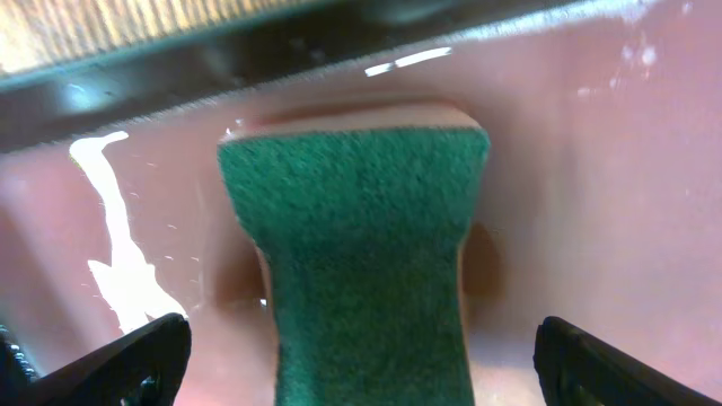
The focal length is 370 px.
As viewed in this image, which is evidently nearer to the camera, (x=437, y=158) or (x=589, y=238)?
(x=437, y=158)

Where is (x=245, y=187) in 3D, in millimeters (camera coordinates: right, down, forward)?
(-24, -3, 75)

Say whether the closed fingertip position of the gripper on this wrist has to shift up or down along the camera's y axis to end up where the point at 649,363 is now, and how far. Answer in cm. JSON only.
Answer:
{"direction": "down", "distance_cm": 1.9}

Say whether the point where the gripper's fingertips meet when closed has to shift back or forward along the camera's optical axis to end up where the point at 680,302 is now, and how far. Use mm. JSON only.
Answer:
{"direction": "forward", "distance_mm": 18}

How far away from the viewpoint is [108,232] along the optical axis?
0.098 m

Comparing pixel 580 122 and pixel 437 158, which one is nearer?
pixel 437 158

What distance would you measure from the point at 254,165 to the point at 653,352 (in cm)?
13.8

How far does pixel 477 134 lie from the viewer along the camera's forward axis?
0.238ft

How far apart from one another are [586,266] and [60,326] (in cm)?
15.6

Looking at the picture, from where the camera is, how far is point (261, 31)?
0.286 ft

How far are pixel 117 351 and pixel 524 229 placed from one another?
10.2 cm

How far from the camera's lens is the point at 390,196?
7.5 centimetres

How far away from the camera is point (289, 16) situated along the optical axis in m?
0.086

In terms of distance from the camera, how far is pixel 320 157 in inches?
2.84

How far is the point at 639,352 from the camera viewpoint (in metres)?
0.119

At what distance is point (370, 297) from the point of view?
84mm

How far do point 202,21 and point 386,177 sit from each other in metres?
0.061

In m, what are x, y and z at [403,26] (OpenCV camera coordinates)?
(0.010, -0.042, 0.086)

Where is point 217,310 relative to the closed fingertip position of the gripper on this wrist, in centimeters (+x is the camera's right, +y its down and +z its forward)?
(-4.2, -0.3, 1.1)

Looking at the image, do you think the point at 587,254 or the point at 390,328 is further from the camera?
the point at 587,254

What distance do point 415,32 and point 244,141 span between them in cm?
4.8

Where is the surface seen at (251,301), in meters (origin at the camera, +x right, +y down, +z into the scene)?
(-0.033, 0.028, 0.106)

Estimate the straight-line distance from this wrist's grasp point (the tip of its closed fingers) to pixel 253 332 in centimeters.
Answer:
3.5

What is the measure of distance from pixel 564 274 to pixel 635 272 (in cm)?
2.2

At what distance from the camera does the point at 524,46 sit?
0.090 meters
